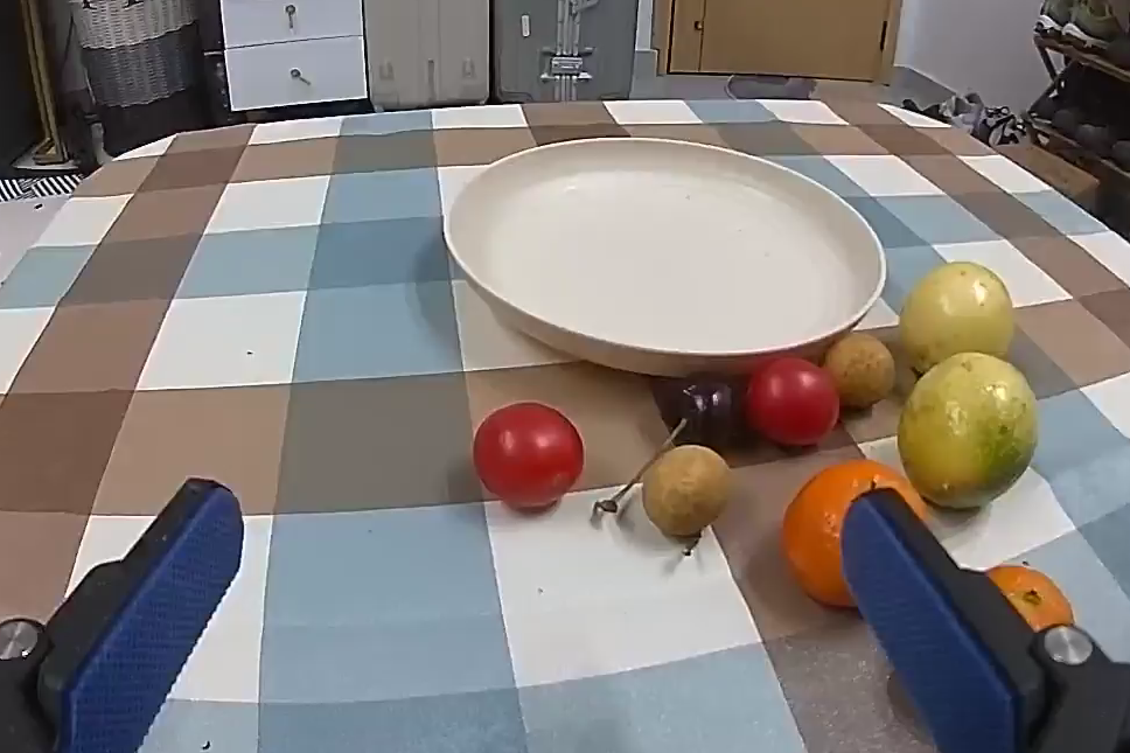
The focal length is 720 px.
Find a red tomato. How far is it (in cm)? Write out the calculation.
Pixel: (530, 453)
Opposite edges: (488, 415), (565, 492)
Span in the image = √((565 − 488)² + (492 − 415)²) = 109 px
Real span ≈ 3.2 cm
Depth = focal length × real span ÷ span in the image = 720 × 3.2 ÷ 109 = 21.1 cm
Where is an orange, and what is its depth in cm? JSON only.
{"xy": [815, 516], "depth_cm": 17.6}
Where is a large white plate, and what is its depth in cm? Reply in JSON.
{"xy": [660, 258], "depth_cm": 34.0}
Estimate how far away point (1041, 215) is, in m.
0.418
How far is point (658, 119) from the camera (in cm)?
52.3
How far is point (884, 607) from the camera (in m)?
0.085
